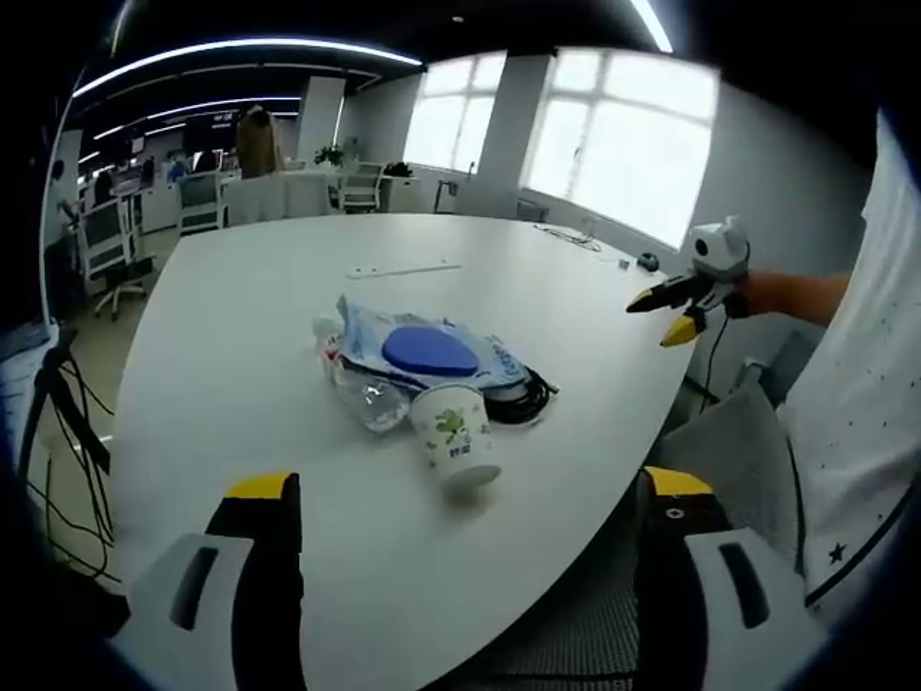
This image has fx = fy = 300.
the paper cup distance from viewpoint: 246 millimeters
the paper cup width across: 60 millimeters
